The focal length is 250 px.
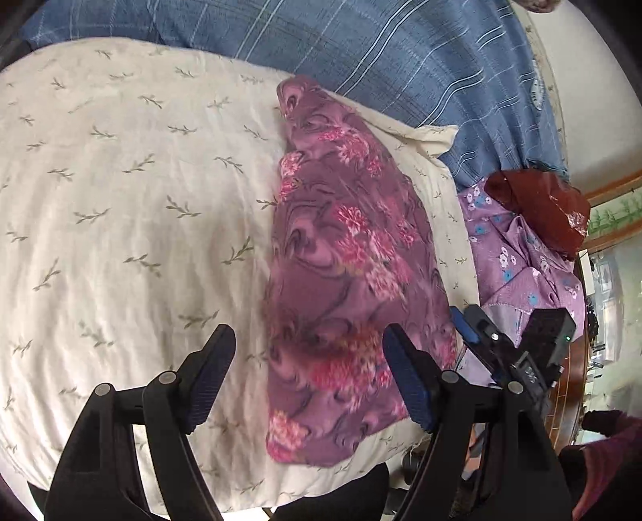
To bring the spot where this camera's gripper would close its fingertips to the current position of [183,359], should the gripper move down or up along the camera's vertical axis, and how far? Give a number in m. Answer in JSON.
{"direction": "down", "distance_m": 0.024}

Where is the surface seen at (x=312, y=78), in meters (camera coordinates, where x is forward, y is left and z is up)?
(0.284, -0.004, 0.266)

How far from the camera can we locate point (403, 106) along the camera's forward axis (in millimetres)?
331

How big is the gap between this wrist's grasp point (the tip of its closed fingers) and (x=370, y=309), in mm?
36

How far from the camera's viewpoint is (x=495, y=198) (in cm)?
48.3

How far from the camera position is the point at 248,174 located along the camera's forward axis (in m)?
0.177

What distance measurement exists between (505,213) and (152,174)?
68.0 centimetres

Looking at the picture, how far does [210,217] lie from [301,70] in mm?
272

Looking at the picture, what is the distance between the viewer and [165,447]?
0.041m

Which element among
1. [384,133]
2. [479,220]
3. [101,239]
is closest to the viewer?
[101,239]

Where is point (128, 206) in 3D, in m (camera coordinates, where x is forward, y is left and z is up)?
(0.125, 0.117, 0.036)

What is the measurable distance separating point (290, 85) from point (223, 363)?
21.0 centimetres

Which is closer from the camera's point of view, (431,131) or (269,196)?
(269,196)

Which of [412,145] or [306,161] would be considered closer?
[306,161]

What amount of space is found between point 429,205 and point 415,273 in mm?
227

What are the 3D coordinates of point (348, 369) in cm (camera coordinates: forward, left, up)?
(12.6, -2.2, -5.9)

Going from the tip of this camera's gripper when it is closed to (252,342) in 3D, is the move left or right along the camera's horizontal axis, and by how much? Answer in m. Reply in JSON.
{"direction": "left", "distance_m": 0.038}

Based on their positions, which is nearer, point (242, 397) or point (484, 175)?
point (242, 397)

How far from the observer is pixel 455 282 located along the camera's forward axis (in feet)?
1.172

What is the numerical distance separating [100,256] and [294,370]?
135 mm

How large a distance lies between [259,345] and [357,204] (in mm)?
113

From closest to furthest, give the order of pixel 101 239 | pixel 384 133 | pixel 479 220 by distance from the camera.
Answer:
pixel 101 239, pixel 384 133, pixel 479 220

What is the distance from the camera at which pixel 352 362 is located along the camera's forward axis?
12.7 cm

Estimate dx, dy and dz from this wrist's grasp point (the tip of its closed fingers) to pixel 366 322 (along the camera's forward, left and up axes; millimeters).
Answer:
(2, -32, 1)

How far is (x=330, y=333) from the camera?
12.5 cm

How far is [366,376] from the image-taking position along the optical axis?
0.131 meters

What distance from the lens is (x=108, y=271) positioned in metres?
0.112
